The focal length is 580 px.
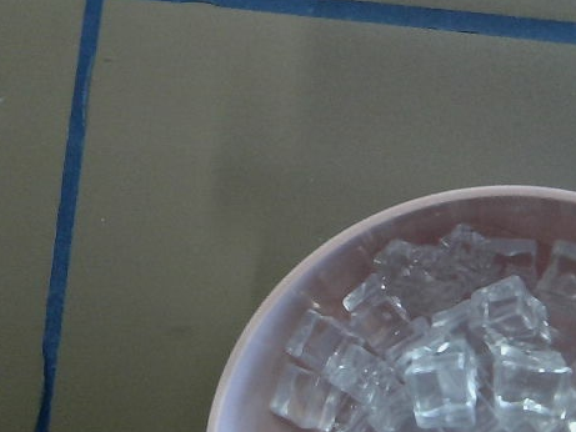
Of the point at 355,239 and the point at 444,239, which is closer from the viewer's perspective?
the point at 355,239

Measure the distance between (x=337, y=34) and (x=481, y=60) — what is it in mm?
71

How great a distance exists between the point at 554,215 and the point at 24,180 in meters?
0.27

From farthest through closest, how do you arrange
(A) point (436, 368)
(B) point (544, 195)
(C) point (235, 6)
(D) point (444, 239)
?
1. (C) point (235, 6)
2. (D) point (444, 239)
3. (A) point (436, 368)
4. (B) point (544, 195)

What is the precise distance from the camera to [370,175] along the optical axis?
28.6cm

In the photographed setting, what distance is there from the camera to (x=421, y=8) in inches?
11.05

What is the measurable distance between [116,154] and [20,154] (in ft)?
0.18

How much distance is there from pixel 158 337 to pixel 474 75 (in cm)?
20.9

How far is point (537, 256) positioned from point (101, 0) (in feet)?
0.82

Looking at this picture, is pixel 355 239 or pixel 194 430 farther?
pixel 194 430

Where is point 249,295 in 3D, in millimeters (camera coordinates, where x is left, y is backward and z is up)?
(20, -299, -41)

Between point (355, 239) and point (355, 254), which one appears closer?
point (355, 239)

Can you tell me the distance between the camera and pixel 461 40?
0.28m

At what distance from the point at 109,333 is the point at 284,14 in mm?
189

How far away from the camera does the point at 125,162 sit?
311 millimetres

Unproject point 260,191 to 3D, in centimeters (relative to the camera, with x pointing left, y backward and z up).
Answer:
(1.4, -29.7, 1.2)

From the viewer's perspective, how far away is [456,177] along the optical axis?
27.8cm

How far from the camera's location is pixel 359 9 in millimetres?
287

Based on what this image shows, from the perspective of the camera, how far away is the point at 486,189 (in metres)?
0.18

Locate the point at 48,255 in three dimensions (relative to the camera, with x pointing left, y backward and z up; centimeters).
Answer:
(12.8, -32.0, -2.1)

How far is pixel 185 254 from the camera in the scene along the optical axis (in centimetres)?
30.5

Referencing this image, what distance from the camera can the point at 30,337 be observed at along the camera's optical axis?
32.2 centimetres

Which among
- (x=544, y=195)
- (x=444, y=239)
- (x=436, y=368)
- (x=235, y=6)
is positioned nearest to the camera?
(x=544, y=195)
